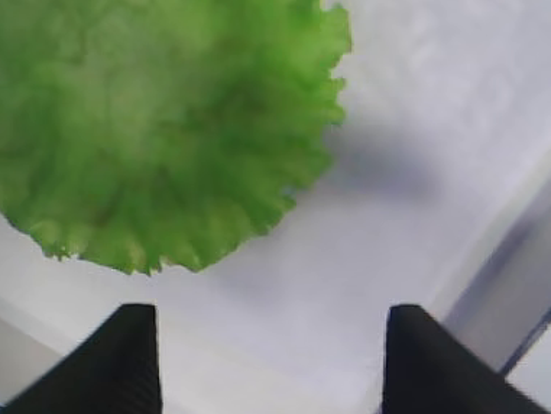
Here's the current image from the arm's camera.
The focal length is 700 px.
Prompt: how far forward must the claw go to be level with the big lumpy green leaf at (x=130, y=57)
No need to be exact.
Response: 8 centimetres

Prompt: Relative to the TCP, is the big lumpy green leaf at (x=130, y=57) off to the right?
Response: No

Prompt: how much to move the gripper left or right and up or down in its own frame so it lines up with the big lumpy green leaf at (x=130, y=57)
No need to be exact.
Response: 4 centimetres left / 3 centimetres up

